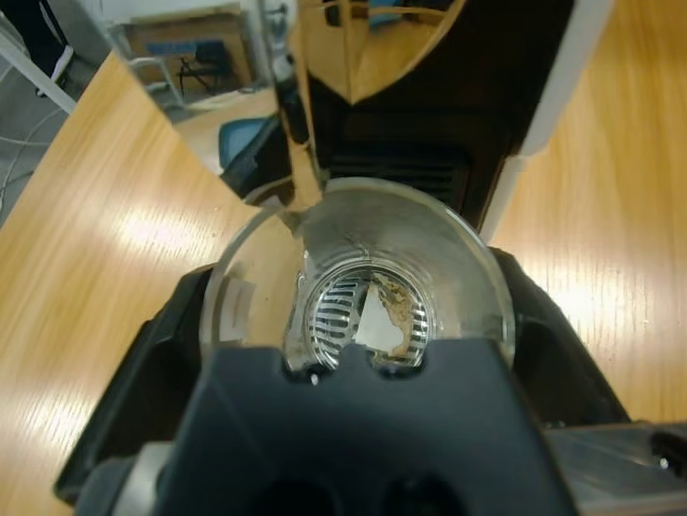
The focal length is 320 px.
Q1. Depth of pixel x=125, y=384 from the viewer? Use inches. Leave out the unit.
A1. 2.7

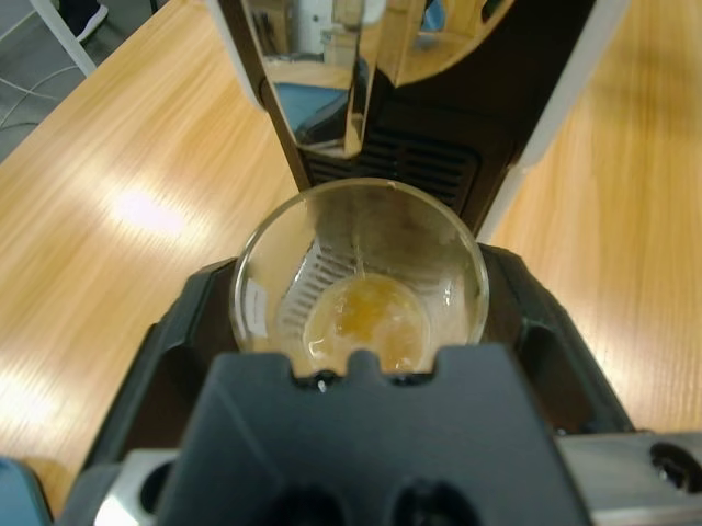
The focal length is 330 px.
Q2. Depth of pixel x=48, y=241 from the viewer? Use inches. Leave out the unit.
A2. 9.5

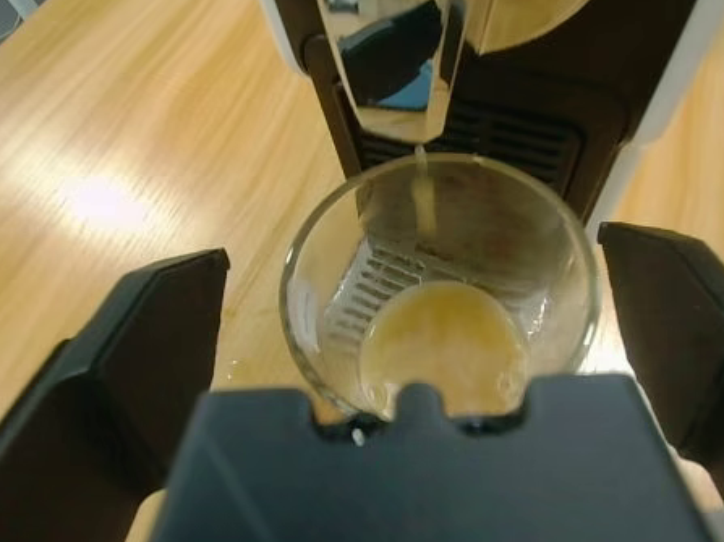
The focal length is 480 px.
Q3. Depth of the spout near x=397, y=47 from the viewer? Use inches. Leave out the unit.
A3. 3.2

